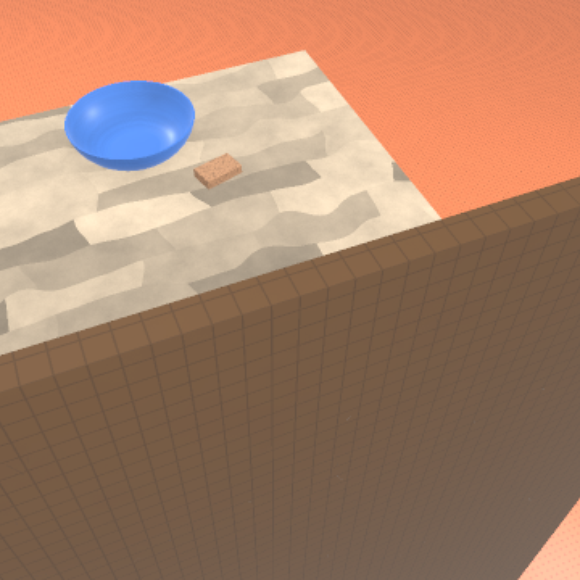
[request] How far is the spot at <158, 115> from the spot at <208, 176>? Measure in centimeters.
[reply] Approx. 15.5 cm.
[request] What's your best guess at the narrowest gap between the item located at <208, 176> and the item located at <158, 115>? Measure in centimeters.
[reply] Approx. 3.1 cm.
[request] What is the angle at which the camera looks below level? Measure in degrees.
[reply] Approx. 50 degrees.
